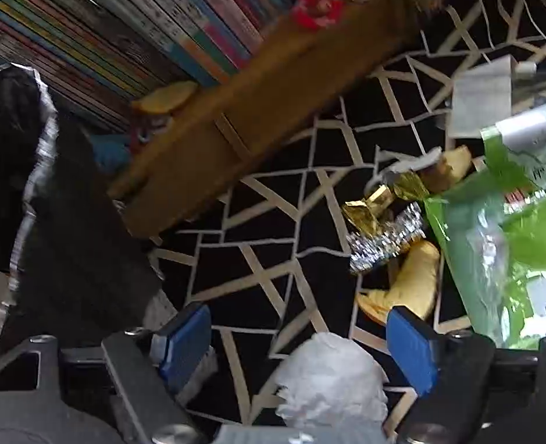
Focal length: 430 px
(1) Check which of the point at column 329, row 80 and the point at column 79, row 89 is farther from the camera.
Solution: The point at column 329, row 80
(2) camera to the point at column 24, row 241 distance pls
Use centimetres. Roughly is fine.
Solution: Roughly 16cm
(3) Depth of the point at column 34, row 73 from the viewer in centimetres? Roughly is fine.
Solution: Roughly 23cm
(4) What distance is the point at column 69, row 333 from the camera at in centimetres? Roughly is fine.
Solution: Roughly 18cm
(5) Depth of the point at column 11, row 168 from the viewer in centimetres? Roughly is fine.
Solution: Roughly 31cm
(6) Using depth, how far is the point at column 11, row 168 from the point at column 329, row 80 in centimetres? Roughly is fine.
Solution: Roughly 33cm
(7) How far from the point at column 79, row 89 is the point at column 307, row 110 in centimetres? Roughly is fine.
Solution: Roughly 24cm
